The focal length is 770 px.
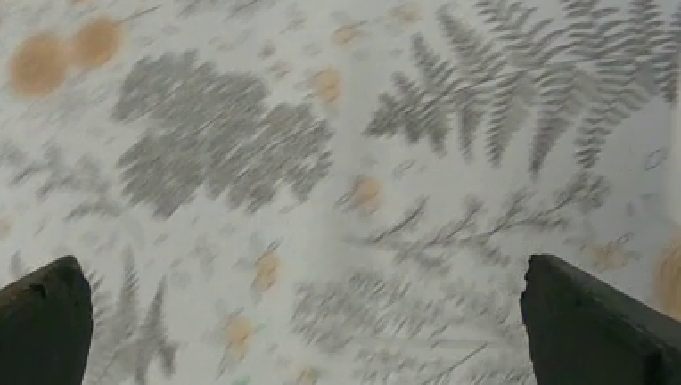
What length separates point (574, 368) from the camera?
4.82 inches

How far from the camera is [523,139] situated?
0.353 meters

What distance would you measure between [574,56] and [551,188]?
0.061 m

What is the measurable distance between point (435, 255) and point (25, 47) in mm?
270

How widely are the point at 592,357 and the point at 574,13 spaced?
0.889ft

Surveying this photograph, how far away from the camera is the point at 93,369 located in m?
0.399

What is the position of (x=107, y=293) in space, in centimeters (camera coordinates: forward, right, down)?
(40.4, -12.3, 5.3)

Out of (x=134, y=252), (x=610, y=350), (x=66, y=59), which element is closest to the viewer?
(x=610, y=350)

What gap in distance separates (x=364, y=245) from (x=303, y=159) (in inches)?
2.09

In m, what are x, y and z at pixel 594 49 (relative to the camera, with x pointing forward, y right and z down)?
(0.350, 0.114, -0.065)

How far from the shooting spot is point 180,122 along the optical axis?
40.6cm

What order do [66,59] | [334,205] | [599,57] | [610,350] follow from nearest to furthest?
1. [610,350]
2. [599,57]
3. [334,205]
4. [66,59]

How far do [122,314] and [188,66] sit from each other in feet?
0.445

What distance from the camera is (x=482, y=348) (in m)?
0.345

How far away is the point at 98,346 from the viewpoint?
0.400 meters

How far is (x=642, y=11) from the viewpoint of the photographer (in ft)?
1.137

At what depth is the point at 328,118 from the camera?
382 mm

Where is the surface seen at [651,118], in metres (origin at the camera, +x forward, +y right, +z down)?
(0.339, 0.135, -0.032)

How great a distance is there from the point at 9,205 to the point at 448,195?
0.248 meters

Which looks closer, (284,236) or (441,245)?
(441,245)

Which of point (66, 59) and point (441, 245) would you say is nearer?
point (441, 245)

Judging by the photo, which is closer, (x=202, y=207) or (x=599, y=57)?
(x=599, y=57)

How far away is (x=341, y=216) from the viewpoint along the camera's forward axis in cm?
37.3
